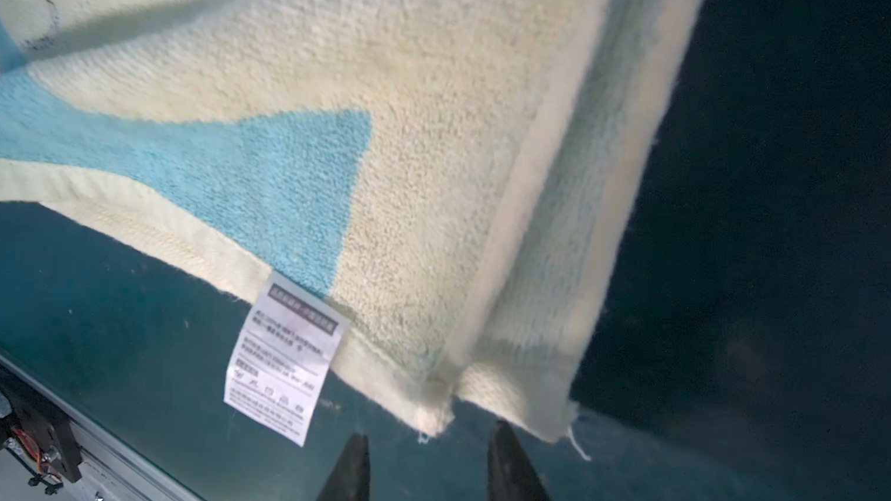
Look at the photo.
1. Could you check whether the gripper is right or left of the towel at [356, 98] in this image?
Right
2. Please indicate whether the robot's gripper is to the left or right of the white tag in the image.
Right
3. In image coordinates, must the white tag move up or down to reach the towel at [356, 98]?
Up
